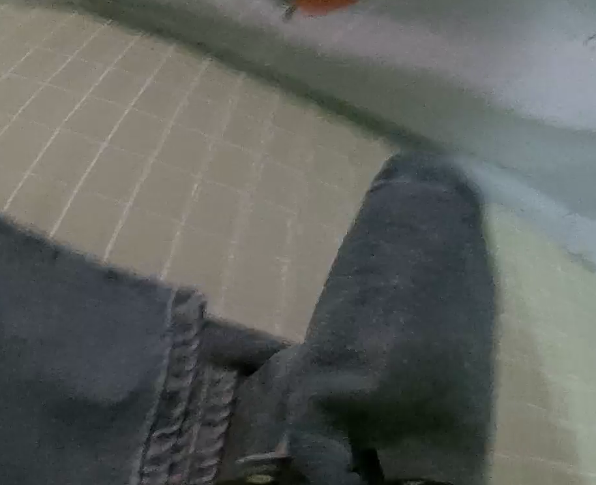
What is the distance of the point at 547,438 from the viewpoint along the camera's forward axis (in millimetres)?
342

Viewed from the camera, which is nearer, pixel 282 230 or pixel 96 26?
pixel 282 230

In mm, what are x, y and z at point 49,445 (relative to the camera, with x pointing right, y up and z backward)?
(-109, -80, -176)

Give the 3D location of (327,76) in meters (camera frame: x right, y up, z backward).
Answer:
(0.025, 0.162, -0.454)

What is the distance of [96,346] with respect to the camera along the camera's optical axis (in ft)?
0.68

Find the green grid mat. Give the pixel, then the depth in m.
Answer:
(156, 130), 0.361 m

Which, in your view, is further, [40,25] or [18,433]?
[40,25]

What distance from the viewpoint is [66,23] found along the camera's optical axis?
405 millimetres

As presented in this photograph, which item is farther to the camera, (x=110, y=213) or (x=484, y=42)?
(x=484, y=42)

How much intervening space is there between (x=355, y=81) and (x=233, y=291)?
10.21 inches

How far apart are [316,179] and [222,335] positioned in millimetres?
188

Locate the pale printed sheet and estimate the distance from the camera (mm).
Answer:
(534,32), 381 mm

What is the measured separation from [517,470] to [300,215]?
0.831 ft

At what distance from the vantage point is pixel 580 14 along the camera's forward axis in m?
0.36

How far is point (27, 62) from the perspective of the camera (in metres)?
0.35

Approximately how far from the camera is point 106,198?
0.30 m

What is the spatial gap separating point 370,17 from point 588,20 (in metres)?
0.20

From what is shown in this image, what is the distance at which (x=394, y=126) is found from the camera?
1.611ft

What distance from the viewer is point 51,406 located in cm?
18.4

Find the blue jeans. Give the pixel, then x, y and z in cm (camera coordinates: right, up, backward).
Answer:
(12,365), at (-12.6, -4.7, -18.3)
